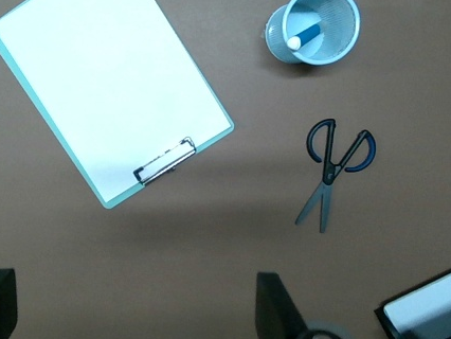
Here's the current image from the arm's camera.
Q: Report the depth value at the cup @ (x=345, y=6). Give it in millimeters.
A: 473
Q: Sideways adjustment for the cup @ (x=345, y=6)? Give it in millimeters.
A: right by 222
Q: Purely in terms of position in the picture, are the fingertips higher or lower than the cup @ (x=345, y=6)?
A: lower
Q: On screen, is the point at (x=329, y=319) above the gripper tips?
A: no
